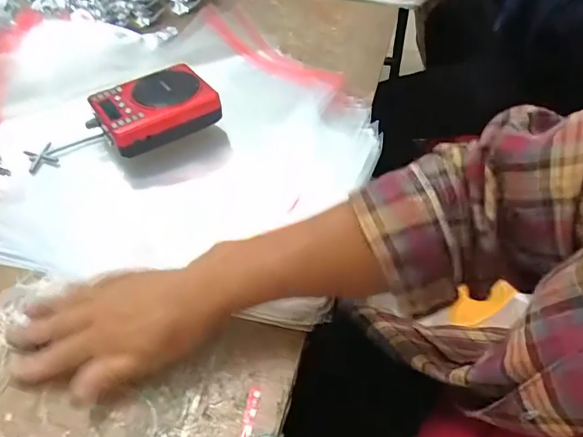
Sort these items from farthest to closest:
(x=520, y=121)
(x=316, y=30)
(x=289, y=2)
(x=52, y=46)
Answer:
(x=289, y=2) > (x=316, y=30) > (x=52, y=46) > (x=520, y=121)

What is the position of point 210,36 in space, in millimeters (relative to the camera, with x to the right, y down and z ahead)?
(-109, -243, 619)

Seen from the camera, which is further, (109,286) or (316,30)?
(316,30)

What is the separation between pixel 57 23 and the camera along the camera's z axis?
56.5 cm

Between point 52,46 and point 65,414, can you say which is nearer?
point 65,414

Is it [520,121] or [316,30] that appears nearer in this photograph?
[520,121]

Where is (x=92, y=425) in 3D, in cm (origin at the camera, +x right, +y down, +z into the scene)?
(-13.6, 14.2, 31.7)

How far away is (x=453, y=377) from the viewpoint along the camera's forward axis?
0.286 meters

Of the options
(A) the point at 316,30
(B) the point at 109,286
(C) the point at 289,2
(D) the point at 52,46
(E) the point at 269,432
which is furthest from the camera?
(C) the point at 289,2

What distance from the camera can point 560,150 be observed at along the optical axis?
0.239 meters

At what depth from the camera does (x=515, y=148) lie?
0.850ft

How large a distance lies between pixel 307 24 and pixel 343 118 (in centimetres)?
29.0

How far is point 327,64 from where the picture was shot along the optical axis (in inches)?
24.52

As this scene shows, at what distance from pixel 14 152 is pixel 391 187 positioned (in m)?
0.411

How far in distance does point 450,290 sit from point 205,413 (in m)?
0.187

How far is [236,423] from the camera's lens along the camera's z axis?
0.314 metres

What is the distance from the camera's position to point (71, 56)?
1.910 ft

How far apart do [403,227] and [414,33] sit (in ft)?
5.737

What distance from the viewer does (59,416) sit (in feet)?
1.052

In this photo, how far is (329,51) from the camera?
65.4cm

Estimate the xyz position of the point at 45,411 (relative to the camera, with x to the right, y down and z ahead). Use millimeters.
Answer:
(-172, 135, 323)

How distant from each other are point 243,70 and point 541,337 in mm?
502

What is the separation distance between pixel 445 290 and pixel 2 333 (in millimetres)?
331
